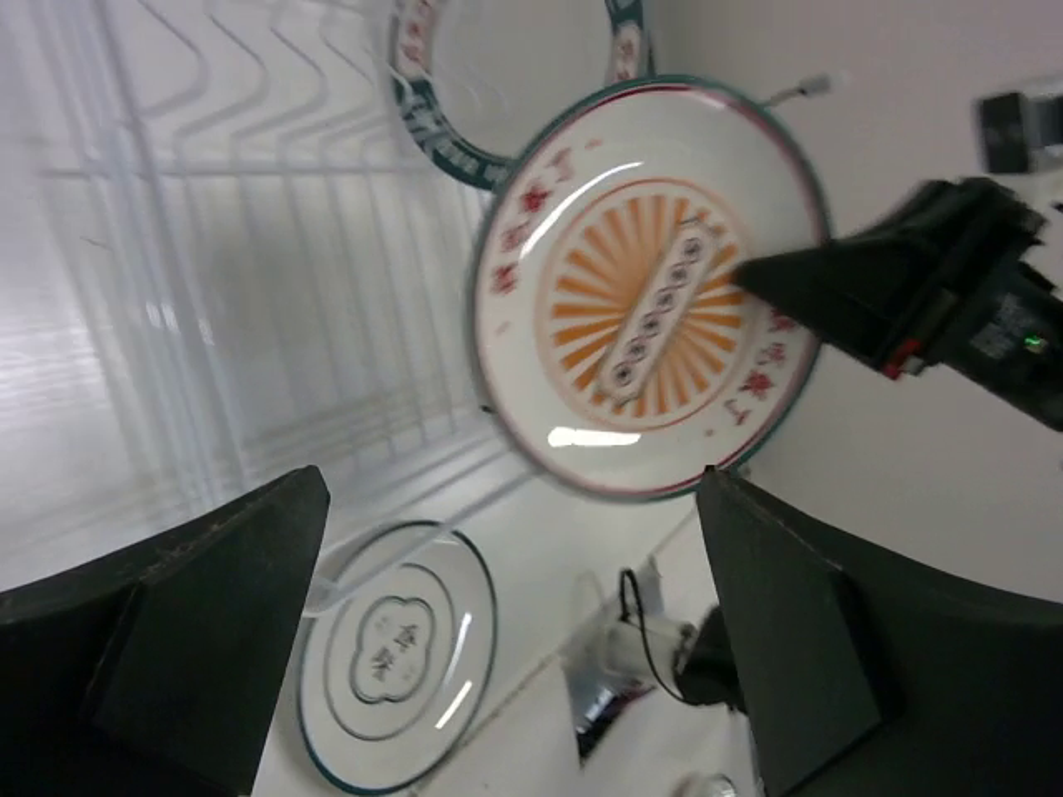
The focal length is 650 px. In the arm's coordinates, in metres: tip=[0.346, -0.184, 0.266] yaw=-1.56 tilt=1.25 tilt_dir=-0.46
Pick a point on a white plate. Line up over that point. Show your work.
White plate: at (485, 70)
Where the gripper would land: (75, 487)
Error right in the picture ≈ 0.185 m
Error up in the picture ≈ 0.275 m
Picture right, in the arm's axes = (cos(yaw), sin(yaw)) = (cos(-1.56), sin(-1.56)) = (0.011, -1.000)
Picture up, in the arm's axes = (-sin(yaw), cos(yaw)) = (1.000, 0.011)
Move = error right · picture right + error up · picture up = 0.185 · (0.011, -1.000) + 0.275 · (1.000, 0.011) = (0.277, -0.182) m
New position = tip + move = (0.346, -0.184) + (0.277, -0.182) = (0.623, -0.366) m
Distance to move = √(0.277² + (-0.182)²) = 0.331 m
Already lined up (within 0.02 m)? 0.331 ≥ 0.02, so no
